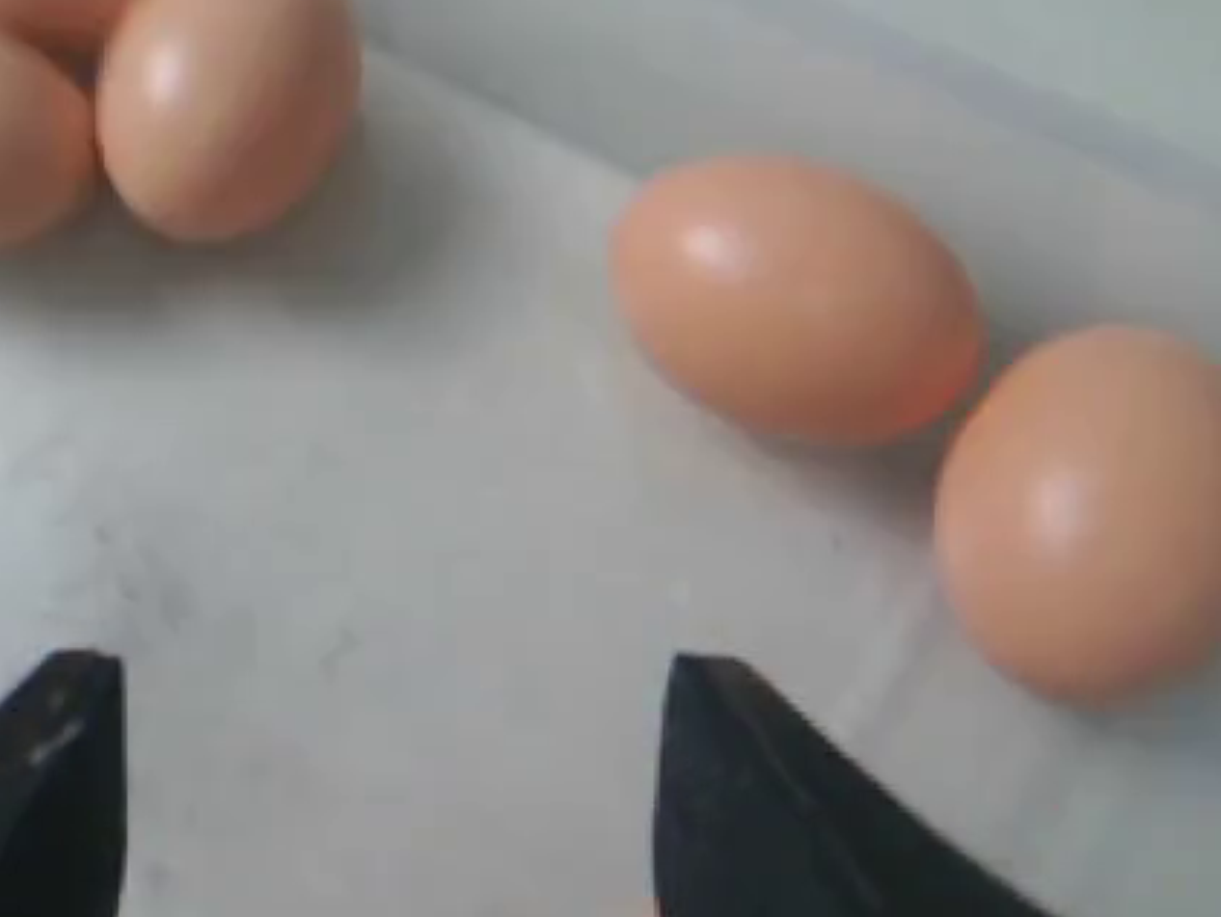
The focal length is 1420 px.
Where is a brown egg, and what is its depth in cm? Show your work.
Location: (1109, 478)
Edge pixels: (1053, 343), (1157, 683)
Size in the image = √((1157 − 1053)² + (683 − 343)²) = 356 px
Actual size ≈ 4.8 cm
Distance = focal length × actual size / size in the image = 1420 × 4.8 / 356 = 19.1 cm
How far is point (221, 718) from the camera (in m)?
0.23
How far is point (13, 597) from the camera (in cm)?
24.0
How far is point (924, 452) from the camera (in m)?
0.24
